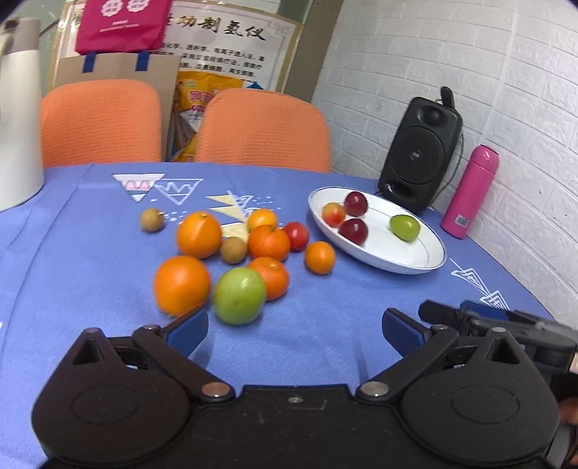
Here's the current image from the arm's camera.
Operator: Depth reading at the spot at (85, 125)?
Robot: Approximately 400 mm.
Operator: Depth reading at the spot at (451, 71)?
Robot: Approximately 499 mm.
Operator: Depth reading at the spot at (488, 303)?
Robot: Approximately 309 mm.
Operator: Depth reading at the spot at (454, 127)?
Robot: Approximately 413 mm.
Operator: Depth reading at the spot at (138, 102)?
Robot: Approximately 458 mm.
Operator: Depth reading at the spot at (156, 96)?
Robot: Approximately 480 mm.
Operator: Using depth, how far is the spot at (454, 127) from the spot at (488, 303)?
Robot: Approximately 328 mm.
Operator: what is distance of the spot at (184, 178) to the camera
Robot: Approximately 387 mm.
